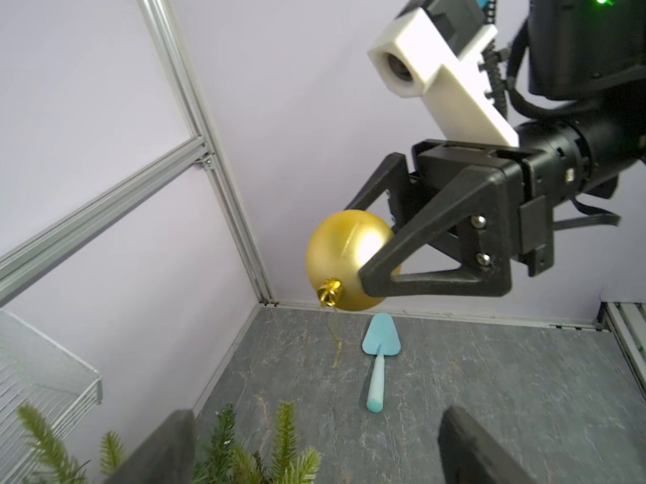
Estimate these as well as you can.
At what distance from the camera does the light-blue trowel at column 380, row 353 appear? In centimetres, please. 62.4
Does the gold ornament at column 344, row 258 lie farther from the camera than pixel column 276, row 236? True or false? false
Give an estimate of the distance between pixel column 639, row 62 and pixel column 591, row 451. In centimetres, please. 48.7
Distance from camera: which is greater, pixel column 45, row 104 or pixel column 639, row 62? pixel column 45, row 104
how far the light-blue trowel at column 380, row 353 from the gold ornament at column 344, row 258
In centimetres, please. 50.5
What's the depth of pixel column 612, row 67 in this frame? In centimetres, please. 15.9
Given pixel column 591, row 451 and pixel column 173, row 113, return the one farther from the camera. pixel column 173, row 113
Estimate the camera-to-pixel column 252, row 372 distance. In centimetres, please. 66.4
